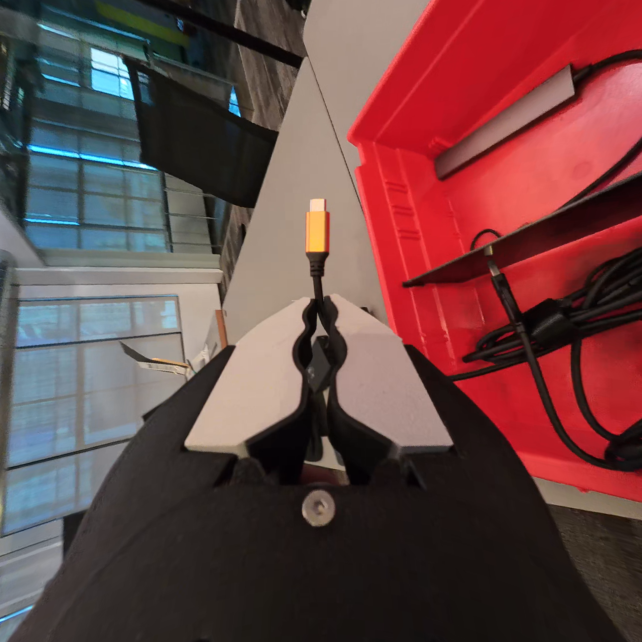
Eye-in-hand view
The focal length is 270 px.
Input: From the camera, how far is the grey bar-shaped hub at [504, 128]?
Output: In this image, the depth of the grey bar-shaped hub at [504, 128] is roughly 8.4 inches.
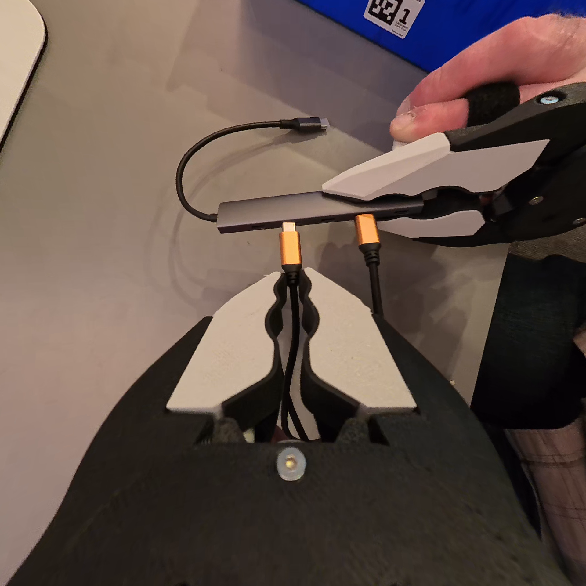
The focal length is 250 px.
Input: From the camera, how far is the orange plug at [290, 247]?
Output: In this image, the depth of the orange plug at [290, 247] is roughly 5.5 inches.
